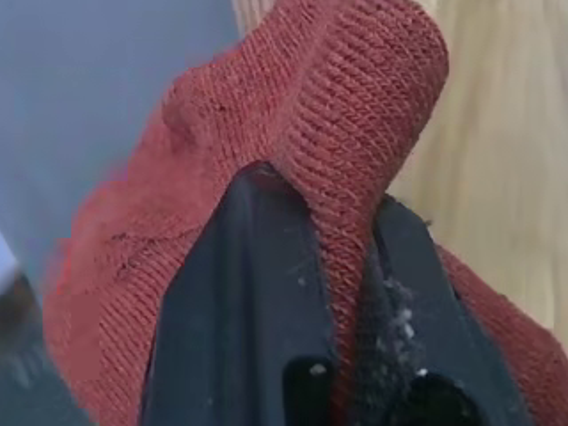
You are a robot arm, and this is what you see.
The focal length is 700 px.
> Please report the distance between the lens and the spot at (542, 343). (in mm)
93 mm
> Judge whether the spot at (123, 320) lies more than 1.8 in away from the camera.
yes
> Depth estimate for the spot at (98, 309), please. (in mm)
112 mm
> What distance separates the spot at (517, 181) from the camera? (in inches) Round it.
15 in
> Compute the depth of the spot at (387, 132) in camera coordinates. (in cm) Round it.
8 cm
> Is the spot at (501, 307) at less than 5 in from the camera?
yes
